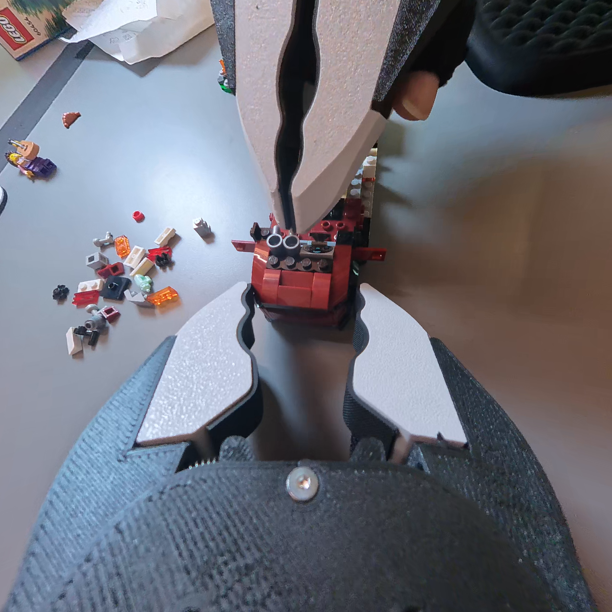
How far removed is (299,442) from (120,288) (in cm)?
15.5

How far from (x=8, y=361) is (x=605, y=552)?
1.078ft

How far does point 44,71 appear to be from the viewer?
1.055 feet

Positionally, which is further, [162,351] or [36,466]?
[36,466]

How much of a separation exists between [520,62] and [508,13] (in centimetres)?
5.5

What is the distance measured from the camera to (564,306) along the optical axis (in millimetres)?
137

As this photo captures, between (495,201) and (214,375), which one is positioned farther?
(495,201)

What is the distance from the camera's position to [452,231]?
0.163 metres

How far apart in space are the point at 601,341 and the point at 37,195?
418 mm

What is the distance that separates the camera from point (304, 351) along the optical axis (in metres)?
0.149

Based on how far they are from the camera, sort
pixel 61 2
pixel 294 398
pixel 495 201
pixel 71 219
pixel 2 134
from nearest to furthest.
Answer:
1. pixel 294 398
2. pixel 495 201
3. pixel 71 219
4. pixel 2 134
5. pixel 61 2

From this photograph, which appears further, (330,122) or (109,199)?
(109,199)

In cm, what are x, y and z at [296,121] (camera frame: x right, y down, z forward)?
(-0.4, -7.5, 10.7)

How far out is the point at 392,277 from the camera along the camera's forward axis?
6.21 inches

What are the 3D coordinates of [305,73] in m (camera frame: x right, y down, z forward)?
(0.000, -0.093, 0.104)

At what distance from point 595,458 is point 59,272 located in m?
0.335

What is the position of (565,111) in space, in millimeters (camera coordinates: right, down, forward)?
(180, -135, 182)

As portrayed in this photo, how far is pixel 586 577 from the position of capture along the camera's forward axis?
0.331 ft

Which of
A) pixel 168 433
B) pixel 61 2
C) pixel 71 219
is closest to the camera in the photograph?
pixel 168 433

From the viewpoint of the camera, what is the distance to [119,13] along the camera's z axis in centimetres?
26.8

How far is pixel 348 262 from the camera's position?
0.124m

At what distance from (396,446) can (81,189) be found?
30.8 centimetres

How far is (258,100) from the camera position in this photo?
102 mm
